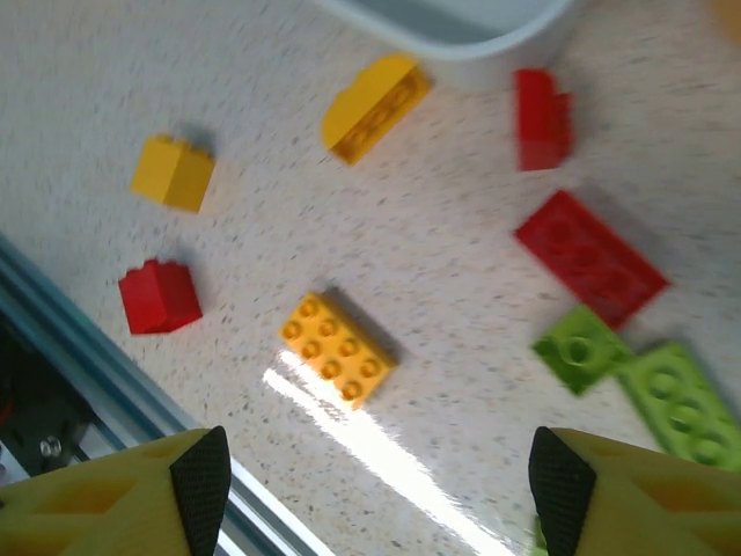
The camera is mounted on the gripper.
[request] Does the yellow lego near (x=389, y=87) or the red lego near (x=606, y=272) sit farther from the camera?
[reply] The more distant is the yellow lego.
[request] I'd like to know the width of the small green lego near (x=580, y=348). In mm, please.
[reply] I'd estimate 31 mm.
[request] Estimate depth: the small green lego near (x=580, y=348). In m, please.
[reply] Approximately 0.20 m.
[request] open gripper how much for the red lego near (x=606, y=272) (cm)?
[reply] Something like 3 cm.
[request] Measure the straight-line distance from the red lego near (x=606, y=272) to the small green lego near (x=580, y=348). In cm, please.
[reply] Roughly 4 cm.
